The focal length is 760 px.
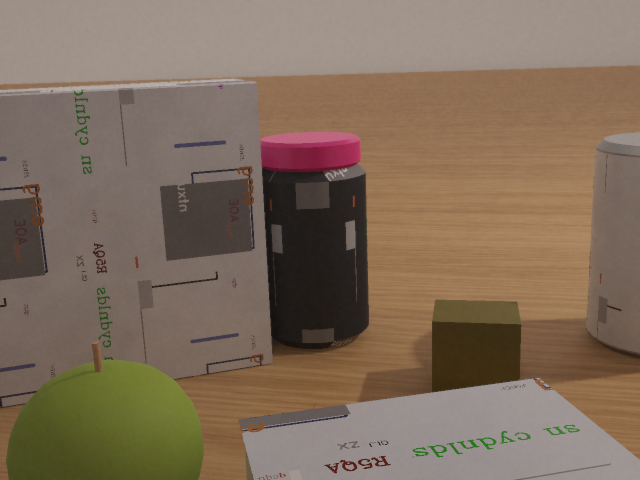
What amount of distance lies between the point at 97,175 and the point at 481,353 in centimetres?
19.8

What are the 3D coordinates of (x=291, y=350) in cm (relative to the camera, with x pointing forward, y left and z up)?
(42.4, 1.6, -6.1)

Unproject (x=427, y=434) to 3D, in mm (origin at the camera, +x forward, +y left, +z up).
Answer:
(262, -37, -67)

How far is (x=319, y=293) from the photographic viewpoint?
410 mm

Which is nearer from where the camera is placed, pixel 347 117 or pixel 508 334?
pixel 508 334

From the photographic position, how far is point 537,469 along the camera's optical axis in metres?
0.24

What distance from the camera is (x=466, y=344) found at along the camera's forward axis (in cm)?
35.6

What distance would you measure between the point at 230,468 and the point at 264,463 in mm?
64

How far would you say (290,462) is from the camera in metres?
0.25

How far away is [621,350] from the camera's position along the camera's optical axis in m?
0.40

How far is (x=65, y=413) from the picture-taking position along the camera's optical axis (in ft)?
0.78

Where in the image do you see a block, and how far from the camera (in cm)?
[475, 343], 35.5 cm

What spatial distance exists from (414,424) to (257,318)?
5.75 inches

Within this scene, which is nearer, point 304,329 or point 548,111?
point 304,329

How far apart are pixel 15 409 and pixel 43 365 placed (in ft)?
0.08

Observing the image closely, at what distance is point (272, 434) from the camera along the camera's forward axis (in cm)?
26.6

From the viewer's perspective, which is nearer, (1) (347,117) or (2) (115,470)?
(2) (115,470)

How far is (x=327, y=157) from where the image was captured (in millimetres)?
396
